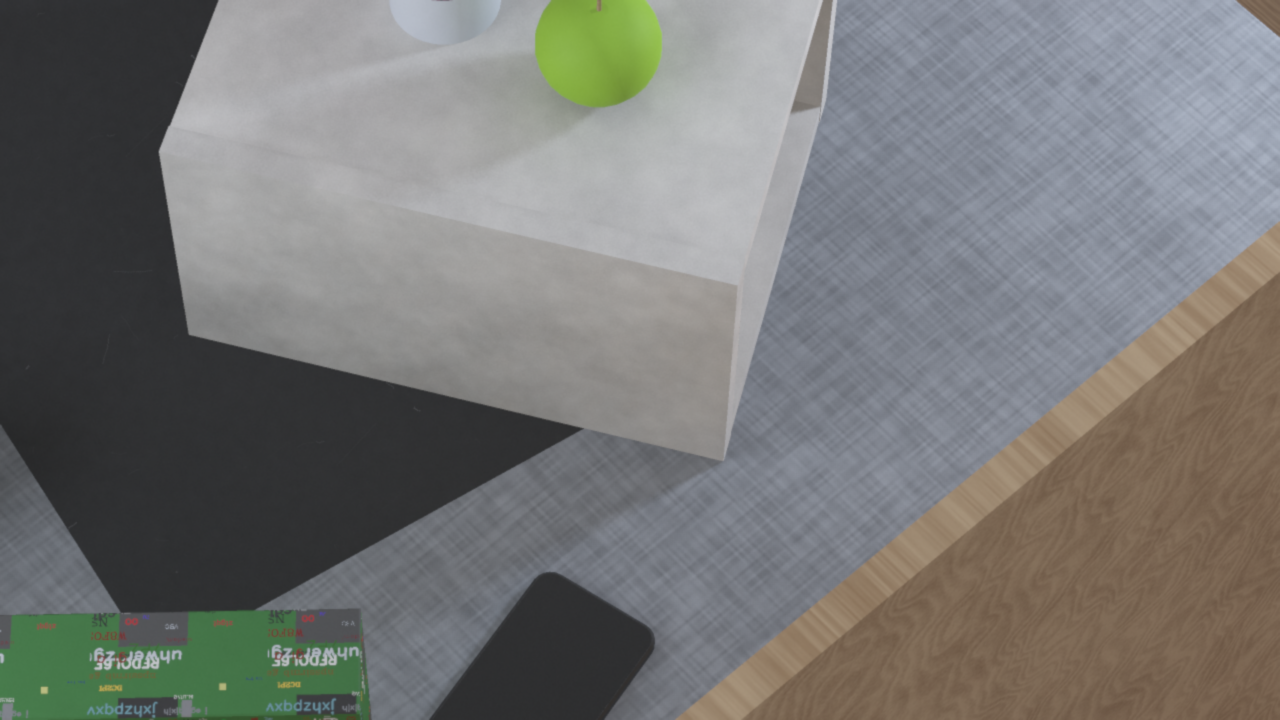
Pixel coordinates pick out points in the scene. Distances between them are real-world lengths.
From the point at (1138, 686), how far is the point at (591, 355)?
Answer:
0.42 m.
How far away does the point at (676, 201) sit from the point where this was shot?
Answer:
1.98 m.
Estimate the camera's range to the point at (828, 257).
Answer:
2.19 m.
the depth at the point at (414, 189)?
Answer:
1.98 m.
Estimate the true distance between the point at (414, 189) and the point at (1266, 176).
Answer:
0.54 m.
